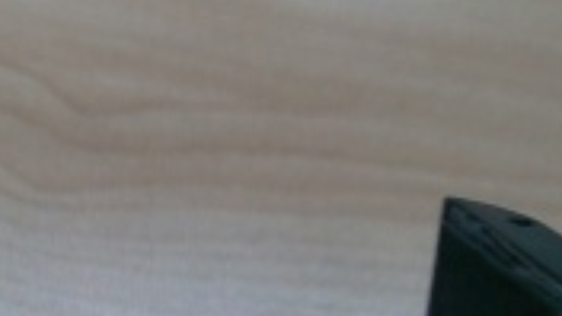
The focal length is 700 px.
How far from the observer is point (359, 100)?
0.622ft

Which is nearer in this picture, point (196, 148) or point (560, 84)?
point (196, 148)

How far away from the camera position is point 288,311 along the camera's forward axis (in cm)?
15.2

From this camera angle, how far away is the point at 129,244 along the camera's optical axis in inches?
6.11

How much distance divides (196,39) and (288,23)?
2.7cm

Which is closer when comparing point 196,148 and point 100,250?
point 100,250

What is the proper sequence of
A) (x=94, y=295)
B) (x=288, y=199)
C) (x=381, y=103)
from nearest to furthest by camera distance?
(x=94, y=295) → (x=288, y=199) → (x=381, y=103)

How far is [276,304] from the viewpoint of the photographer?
0.152m

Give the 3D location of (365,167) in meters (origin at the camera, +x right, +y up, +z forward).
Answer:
(0.020, -0.003, 0.177)

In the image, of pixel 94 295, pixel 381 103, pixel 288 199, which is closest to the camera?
pixel 94 295

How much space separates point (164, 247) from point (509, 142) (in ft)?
0.299

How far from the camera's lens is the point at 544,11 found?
0.218 m

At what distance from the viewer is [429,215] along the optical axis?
0.172 metres

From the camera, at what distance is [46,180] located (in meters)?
0.162

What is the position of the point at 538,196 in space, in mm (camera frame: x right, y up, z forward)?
(59, -10, 180)

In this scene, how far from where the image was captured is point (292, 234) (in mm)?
163

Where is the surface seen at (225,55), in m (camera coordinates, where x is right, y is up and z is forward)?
(-0.016, 0.028, 0.192)

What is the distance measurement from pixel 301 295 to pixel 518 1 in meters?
0.116

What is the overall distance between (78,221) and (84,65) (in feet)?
0.161

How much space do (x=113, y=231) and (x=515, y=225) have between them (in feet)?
0.300

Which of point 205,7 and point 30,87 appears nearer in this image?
point 30,87

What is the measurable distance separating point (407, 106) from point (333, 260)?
0.165 ft

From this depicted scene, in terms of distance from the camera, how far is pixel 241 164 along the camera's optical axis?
17.2 cm
